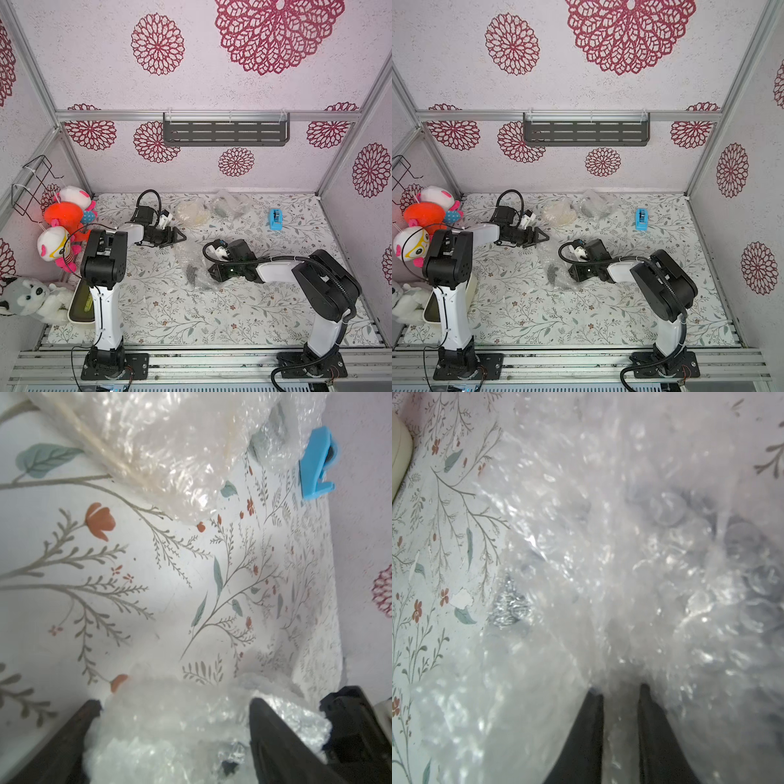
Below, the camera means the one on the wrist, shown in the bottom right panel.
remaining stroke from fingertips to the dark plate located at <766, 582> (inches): 0.6
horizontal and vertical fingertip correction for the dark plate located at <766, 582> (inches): right: 2.1 / up: 1.6
